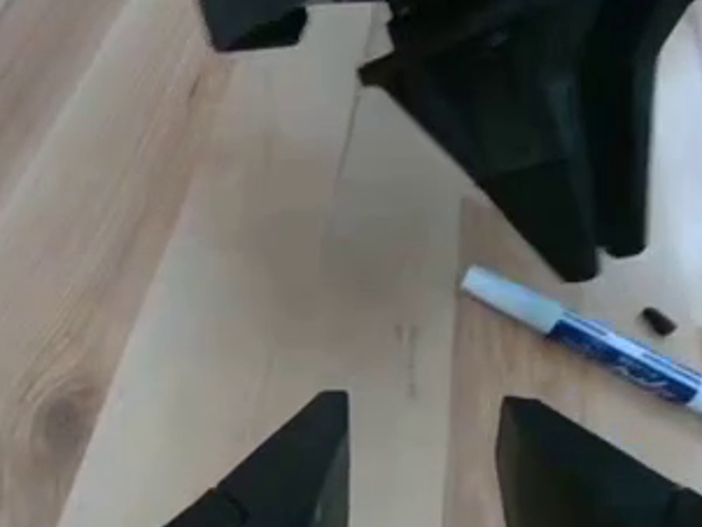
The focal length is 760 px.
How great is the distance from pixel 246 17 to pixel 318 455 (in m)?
0.099

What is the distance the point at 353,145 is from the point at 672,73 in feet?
0.646

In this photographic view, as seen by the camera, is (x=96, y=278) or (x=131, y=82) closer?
(x=96, y=278)

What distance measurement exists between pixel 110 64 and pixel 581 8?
15.3cm

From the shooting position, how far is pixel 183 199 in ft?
0.741

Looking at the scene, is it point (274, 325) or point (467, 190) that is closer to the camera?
point (274, 325)

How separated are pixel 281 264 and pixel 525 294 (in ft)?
0.252

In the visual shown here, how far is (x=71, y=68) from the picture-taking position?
0.806 feet

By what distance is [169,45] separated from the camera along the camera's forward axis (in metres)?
0.267

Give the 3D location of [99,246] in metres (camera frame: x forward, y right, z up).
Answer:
(0.207, -0.069, 0.005)

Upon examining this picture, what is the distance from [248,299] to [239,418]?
37mm

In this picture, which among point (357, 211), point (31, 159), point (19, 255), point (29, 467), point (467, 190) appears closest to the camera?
point (29, 467)

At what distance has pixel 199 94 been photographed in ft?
0.841

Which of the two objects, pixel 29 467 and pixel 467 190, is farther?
pixel 467 190

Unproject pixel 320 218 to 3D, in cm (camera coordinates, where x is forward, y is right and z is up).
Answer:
(23.8, -0.9, 1.4)

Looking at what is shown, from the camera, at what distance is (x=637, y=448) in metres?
0.220

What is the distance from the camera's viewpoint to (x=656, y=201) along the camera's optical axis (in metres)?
0.300

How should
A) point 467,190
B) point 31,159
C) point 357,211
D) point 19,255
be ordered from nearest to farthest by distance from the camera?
point 19,255 → point 31,159 → point 357,211 → point 467,190

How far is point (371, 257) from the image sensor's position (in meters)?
0.234

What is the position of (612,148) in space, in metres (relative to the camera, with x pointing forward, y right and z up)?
(0.218, 0.075, 0.033)

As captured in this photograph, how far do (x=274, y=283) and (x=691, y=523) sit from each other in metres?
0.160

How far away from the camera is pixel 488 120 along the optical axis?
19.2 centimetres

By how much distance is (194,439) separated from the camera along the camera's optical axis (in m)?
0.180
